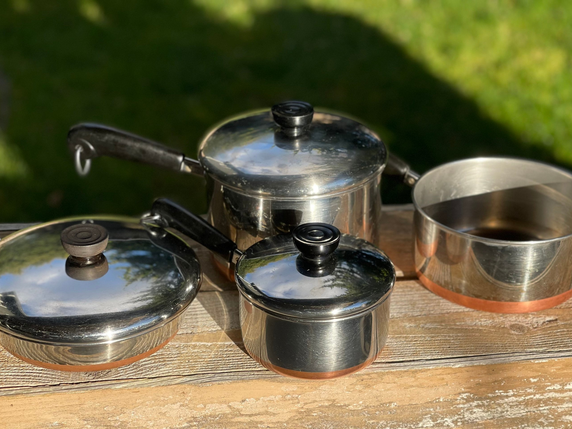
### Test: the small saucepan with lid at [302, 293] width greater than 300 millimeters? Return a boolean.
False

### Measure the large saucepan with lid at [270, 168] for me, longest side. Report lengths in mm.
About 340 millimeters.

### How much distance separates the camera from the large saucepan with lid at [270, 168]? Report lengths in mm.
About 960 millimeters.

